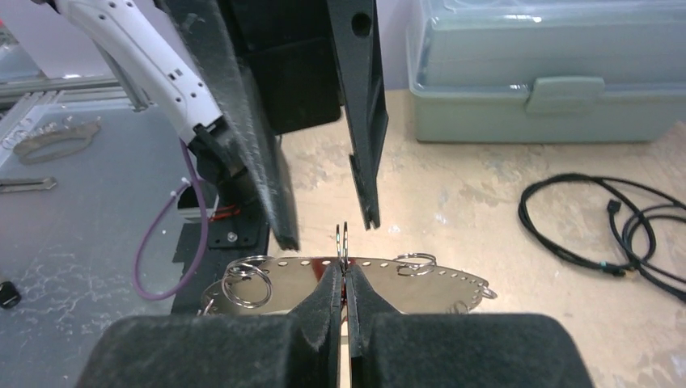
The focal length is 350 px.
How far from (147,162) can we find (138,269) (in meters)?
0.219

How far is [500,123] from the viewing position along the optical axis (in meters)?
0.549

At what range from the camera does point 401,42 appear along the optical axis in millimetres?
664

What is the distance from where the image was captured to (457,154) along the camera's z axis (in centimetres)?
58.5

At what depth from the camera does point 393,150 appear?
60.1 centimetres

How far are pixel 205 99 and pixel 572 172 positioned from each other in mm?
536

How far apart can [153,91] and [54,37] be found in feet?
2.043

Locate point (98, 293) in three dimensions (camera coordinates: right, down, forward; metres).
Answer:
(-0.333, 0.125, 0.461)

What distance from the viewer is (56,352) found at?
414 mm

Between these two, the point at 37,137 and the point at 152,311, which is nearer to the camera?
the point at 152,311

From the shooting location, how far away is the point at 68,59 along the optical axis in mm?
823

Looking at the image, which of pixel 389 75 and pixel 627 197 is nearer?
pixel 627 197

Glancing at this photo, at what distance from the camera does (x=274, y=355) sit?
0.106 ft

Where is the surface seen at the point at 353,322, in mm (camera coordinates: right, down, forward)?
(1, 30, 85)

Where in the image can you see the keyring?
(416, 265)

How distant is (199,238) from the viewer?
1.651 feet

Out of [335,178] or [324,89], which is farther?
[335,178]

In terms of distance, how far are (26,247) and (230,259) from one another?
1.045 feet
